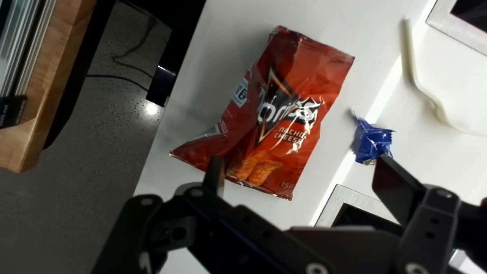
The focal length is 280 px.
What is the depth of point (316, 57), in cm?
19.8
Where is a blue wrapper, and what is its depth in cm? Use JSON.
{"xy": [374, 142], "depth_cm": 29.4}
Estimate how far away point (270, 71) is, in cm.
20.0
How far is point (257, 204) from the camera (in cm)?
31.4
